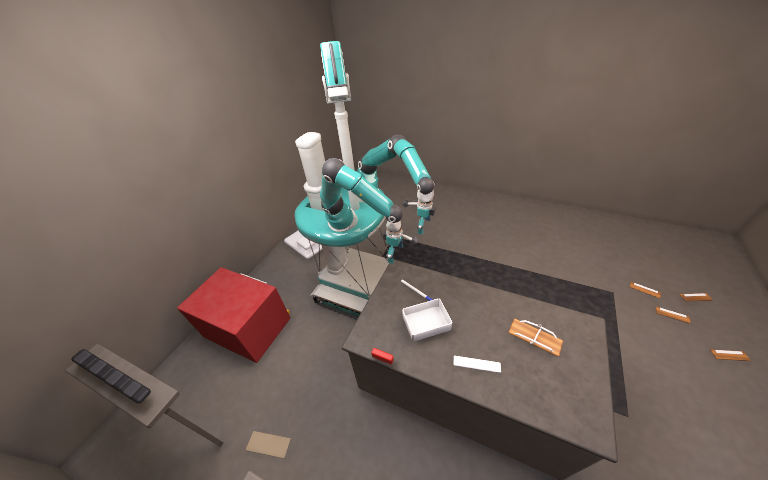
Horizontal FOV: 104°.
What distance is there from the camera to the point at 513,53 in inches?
90.75

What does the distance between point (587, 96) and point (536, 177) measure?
759 millimetres

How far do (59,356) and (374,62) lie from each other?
116.64 inches

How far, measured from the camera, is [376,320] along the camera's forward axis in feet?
4.952

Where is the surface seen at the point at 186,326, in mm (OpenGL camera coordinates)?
(-1353, -592, -2058)

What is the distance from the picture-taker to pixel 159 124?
5.268ft

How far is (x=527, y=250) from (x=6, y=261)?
9.862ft

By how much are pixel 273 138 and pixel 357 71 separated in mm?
1152

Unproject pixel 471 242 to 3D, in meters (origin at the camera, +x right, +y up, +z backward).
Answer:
(0.758, -0.022, -2.603)

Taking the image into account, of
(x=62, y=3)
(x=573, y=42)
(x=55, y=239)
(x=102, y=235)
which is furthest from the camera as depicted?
(x=573, y=42)

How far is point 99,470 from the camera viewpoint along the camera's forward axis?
154.9cm

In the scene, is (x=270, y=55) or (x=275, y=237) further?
(x=275, y=237)

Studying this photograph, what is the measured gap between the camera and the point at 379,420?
5.388ft

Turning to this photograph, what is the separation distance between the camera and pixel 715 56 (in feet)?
6.213

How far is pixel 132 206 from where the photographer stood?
1582mm

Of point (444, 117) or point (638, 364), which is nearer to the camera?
point (638, 364)

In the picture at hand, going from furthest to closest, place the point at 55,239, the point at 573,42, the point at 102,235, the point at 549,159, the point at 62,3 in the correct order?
the point at 549,159 → the point at 573,42 → the point at 102,235 → the point at 55,239 → the point at 62,3

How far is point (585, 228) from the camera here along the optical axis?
2.649m

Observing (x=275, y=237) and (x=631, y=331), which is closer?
(x=631, y=331)

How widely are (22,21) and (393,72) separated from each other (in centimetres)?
230.0

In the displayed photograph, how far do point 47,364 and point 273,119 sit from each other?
1.915m

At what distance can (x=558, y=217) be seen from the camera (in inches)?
109.28

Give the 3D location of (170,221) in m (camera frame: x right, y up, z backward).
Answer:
(-1.268, 0.110, -1.784)
